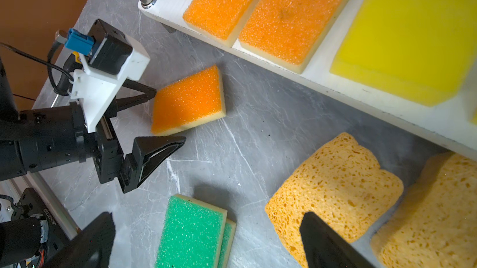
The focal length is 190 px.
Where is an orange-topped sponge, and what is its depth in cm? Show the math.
Location: (188, 104)
Opposite edges: (178, 81), (193, 126)
Size in pixels = √((193 - 178)² + (126 - 81)²) = 47 px
True size ≈ 7.1 cm
Distance from the camera = focal length · true size / size in pixels = 190 · 7.1 / 47 = 28.7 cm
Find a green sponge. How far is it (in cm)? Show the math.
Location: (188, 255)
Opposite edges: (160, 240), (220, 252)
Size in pixels = √((220 - 160)² + (252 - 240)²) = 61 px
True size ≈ 6.9 cm
Distance from the camera = focal length · true size / size in pixels = 190 · 6.9 / 61 = 21.5 cm
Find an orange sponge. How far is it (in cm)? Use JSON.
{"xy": [217, 13], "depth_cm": 21.3}
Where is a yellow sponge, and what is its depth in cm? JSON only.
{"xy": [412, 43], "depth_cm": 13.2}
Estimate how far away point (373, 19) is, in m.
0.145
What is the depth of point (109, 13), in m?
0.447
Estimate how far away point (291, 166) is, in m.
0.224
